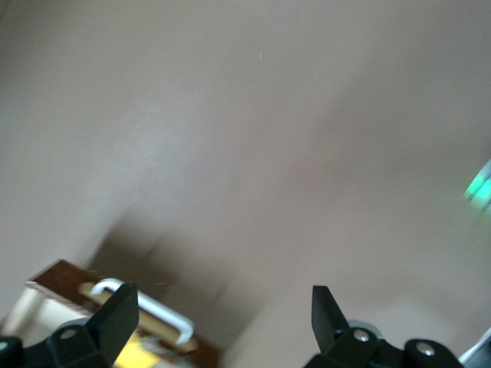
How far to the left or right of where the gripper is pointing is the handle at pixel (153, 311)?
13.4 centimeters to the left, more or less.
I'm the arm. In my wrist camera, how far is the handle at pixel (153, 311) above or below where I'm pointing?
17.3 centimeters down in the tool frame.
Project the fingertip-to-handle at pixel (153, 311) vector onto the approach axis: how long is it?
That'd be 28.3 centimeters.
